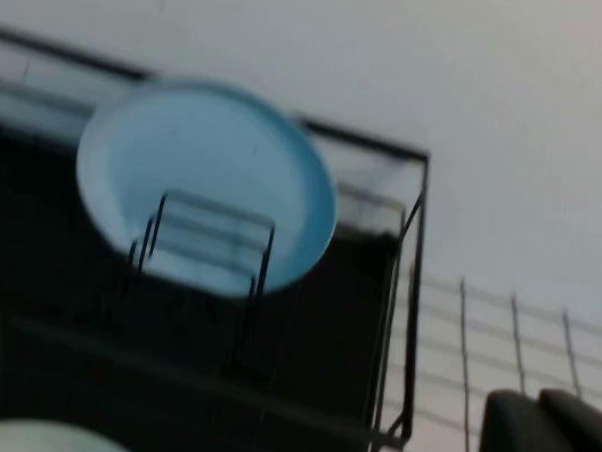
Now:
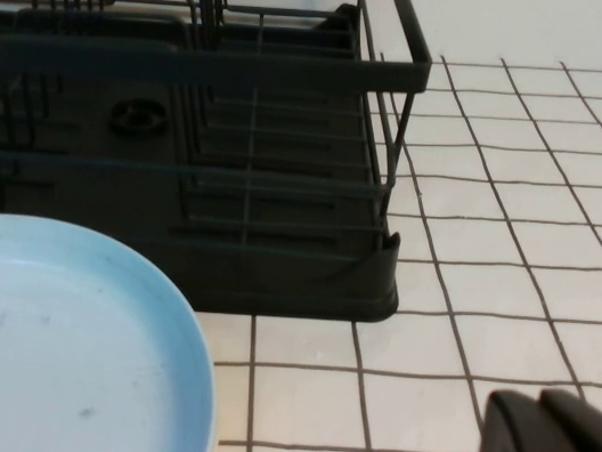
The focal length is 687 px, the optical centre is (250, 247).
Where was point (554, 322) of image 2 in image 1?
out of view
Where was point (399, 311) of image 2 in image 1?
out of view
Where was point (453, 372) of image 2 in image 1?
out of view
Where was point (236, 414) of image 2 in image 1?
out of view
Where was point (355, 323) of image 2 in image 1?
out of view
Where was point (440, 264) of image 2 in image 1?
out of view
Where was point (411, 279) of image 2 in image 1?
out of view
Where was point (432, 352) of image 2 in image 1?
out of view
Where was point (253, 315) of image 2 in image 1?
out of view
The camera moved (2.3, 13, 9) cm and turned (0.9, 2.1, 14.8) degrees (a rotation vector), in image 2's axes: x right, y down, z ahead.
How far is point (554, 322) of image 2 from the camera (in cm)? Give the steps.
Match in image 1: out of view, so can't triangulate
Estimated depth ≈ 31.3 cm
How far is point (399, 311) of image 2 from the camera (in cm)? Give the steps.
Match in image 1: out of view, so can't triangulate
Estimated depth ≈ 31.3 cm
